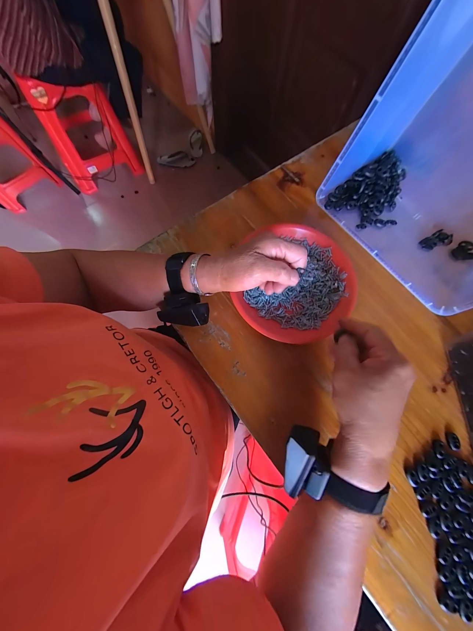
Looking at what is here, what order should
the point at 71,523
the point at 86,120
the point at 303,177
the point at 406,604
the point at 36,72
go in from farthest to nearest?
the point at 86,120 > the point at 36,72 > the point at 303,177 > the point at 406,604 > the point at 71,523

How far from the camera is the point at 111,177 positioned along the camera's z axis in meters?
1.218

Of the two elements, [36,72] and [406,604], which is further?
[36,72]

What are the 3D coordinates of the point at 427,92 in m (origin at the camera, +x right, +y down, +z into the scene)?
(0.276, -0.324, 0.307)

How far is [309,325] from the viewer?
0.321 m

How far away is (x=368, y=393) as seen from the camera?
19.4 centimetres

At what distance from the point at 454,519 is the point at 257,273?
0.403 m

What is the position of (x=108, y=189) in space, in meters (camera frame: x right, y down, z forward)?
(-0.759, -0.746, 1.257)

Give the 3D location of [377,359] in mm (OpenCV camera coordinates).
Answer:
(137, 42, 207)

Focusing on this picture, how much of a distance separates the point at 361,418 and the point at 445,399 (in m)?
0.237

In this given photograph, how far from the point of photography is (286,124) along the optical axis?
4.192 ft

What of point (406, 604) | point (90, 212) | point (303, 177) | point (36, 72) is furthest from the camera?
point (90, 212)

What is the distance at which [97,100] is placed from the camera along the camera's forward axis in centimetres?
97.6

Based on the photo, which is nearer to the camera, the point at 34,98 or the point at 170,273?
the point at 170,273

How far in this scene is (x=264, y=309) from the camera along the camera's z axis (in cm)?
33.3

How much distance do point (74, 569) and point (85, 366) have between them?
13.1 cm

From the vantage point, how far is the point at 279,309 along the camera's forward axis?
0.334 m

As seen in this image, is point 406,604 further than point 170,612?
Yes

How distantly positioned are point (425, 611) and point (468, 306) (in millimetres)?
386

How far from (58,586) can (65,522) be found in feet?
0.086

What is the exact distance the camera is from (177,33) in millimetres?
864

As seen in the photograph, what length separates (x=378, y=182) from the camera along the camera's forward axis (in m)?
0.386

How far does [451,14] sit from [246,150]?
143.9cm
